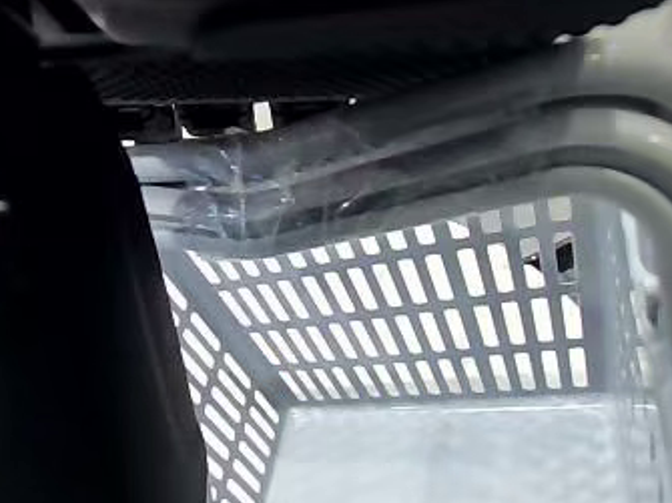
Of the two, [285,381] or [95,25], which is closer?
[95,25]

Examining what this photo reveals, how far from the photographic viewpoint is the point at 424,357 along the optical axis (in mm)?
414

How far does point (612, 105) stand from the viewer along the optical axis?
4.66 inches

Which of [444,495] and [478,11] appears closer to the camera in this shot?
[478,11]

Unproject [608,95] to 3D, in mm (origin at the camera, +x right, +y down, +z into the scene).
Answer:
(48, -28, 118)

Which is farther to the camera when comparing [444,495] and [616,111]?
[444,495]

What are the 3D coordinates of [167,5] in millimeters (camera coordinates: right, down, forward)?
(-15, -22, 53)

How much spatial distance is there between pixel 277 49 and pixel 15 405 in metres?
0.043

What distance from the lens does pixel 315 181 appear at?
0.129 meters

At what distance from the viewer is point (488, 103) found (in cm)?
11.7

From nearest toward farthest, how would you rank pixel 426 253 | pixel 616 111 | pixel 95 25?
pixel 95 25 < pixel 616 111 < pixel 426 253

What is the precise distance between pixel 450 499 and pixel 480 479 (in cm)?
2.2

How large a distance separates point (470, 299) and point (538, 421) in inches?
3.65

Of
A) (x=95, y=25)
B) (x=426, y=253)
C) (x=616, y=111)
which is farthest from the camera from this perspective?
(x=426, y=253)

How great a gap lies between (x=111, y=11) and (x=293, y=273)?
1.060 feet

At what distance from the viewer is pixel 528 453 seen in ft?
1.279

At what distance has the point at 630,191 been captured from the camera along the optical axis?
0.121 meters

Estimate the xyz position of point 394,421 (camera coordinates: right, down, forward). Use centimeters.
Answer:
(3.8, 11.6, 42.8)

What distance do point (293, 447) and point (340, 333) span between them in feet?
0.316

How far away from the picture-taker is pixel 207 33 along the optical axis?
5.8 centimetres

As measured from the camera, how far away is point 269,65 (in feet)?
0.252

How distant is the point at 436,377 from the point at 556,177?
31.6 cm

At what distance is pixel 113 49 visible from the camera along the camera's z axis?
0.196ft
